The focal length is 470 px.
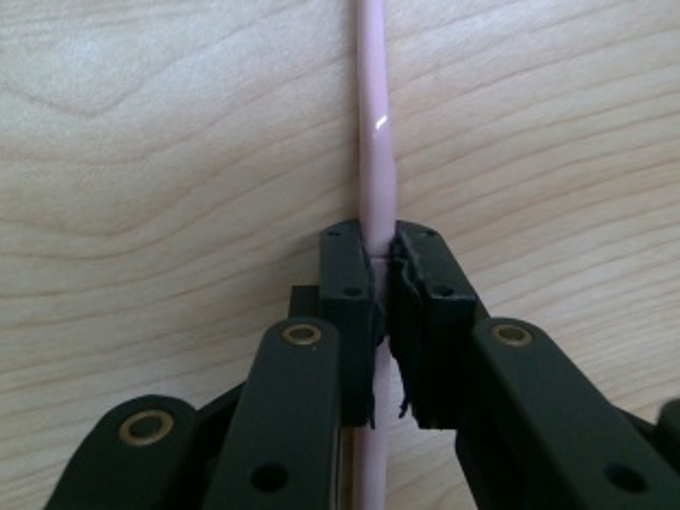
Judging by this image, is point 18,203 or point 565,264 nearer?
point 18,203

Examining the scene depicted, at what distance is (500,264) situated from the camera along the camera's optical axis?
0.115 metres

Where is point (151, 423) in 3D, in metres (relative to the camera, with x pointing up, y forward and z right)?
(-0.022, 0.061, -0.025)

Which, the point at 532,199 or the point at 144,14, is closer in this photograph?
the point at 144,14

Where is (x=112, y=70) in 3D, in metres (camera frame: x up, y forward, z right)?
(0.037, 0.094, -0.046)

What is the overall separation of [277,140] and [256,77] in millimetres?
14

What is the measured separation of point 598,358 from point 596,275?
0.023m

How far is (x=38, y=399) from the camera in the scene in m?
0.103

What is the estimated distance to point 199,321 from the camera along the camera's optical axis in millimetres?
106

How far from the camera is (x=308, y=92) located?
0.331 feet

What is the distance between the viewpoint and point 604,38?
10.9cm

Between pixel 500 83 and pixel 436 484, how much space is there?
0.101 m

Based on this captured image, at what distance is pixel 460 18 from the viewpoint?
0.339 ft

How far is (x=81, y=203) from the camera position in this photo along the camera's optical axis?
3.84 inches

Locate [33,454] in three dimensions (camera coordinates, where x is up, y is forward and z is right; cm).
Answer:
(-4.6, 10.6, -7.0)

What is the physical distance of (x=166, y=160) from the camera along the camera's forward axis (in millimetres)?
99

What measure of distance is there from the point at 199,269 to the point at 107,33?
5.1 centimetres

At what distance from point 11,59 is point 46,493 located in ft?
0.313

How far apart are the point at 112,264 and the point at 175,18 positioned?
0.173 ft

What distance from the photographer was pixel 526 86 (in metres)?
0.108
